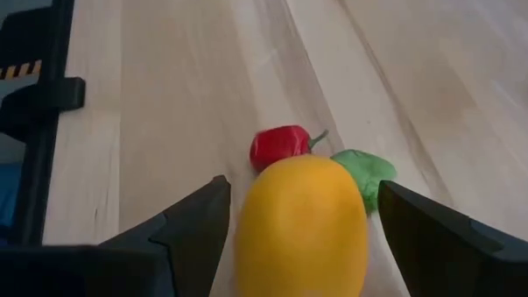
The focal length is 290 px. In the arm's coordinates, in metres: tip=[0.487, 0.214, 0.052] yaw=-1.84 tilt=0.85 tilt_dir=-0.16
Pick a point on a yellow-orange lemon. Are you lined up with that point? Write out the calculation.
Yellow-orange lemon: pixel (301, 222)
Where the gripper would land if lowered vertically: (309, 188)
Gap right in the image ≈ -0.003 m
Gap up in the image ≈ -0.013 m
Image right, in the arm's axes = (cos(yaw), sin(yaw)) = (cos(-1.84), sin(-1.84)) = (-0.266, -0.964)
Image up, in the arm's axes = (-sin(yaw), cos(yaw)) = (0.964, -0.266)
Move = gap right × image right + gap up × image up = -0.003 × (-0.266, -0.964) + (-0.013) × (0.964, -0.266) = (-0.012, 0.006) m
Target = tip + move = (0.487, 0.214) + (-0.012, 0.006) = (0.475, 0.220) m
Distance to move = √((-0.012)² + 0.006²) = 0.013 m
Lined up (within 0.02 m)? 0.013 < 0.02, so yes
